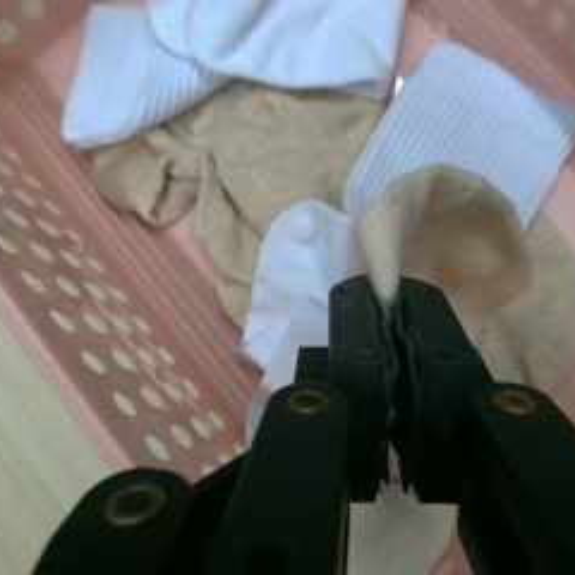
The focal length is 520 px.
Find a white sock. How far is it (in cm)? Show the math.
Position in the image: (137, 82)
Edges: (77, 69), (203, 100)
Size in pixels = sqrt((203 - 77)^2 + (100 - 69)^2) = 130 px
Actual size: about 5.6 cm
Depth = focal length * actual size / size in pixels = 520 * 5.6 / 130 = 22.4 cm
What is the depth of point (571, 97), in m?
0.21
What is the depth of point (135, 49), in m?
0.21
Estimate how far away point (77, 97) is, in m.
0.21
